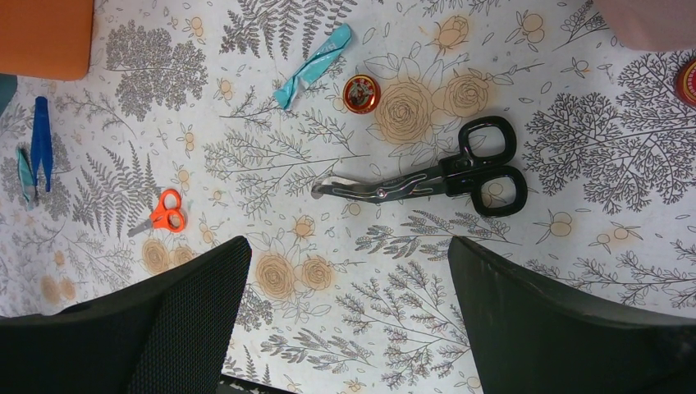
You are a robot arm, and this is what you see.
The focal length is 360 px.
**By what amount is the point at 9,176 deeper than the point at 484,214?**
Something like 224 mm.

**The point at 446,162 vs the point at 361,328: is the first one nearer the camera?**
Yes.

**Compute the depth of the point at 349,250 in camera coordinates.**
Estimated at 271 mm.

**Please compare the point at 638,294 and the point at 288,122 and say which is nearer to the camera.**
The point at 638,294 sits closer.

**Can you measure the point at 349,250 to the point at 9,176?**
Roughly 475 mm.

